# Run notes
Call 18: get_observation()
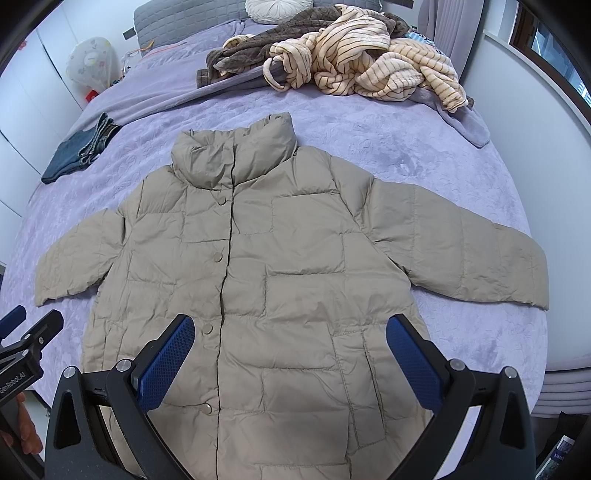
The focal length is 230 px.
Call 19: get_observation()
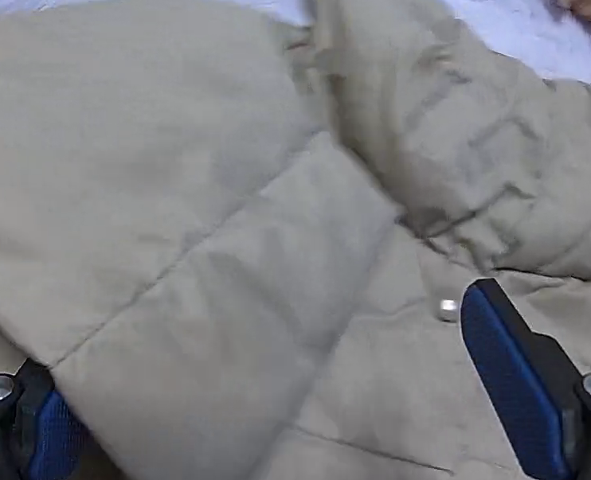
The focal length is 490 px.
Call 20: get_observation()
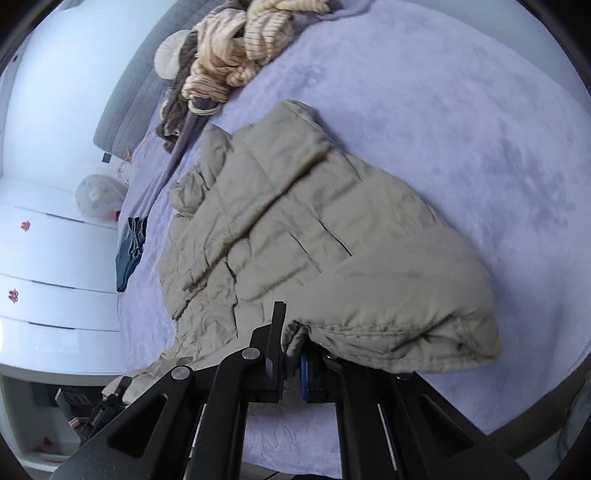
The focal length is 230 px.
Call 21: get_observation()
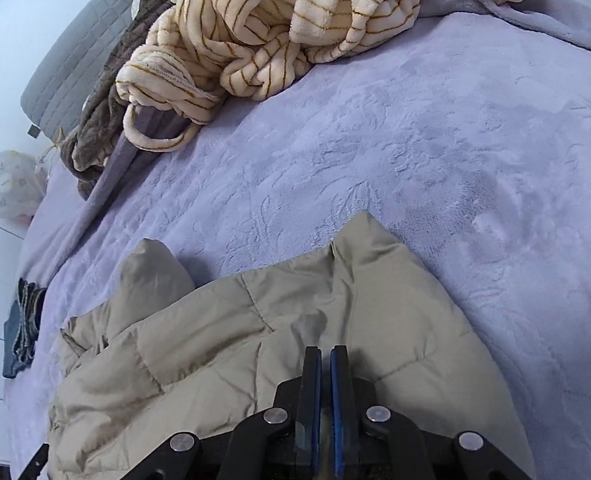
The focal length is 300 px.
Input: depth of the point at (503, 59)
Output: Around 189 mm.
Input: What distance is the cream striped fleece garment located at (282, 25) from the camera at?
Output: Around 303 mm.
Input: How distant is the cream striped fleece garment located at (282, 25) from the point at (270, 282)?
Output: Around 322 mm.
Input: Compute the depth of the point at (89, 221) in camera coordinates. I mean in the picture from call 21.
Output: Around 463 mm.
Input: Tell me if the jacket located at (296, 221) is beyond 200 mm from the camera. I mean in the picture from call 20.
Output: Yep.
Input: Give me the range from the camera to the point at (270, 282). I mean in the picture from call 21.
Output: Around 159 mm.
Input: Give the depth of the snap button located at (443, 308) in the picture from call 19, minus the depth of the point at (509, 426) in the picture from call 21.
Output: 145 mm.
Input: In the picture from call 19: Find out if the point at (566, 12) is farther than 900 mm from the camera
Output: Nope.
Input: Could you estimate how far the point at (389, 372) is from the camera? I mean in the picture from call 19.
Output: Around 202 mm.
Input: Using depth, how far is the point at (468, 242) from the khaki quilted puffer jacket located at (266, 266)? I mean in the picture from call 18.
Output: Around 319 mm.
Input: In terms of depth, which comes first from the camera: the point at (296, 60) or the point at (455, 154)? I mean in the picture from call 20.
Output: The point at (455, 154).
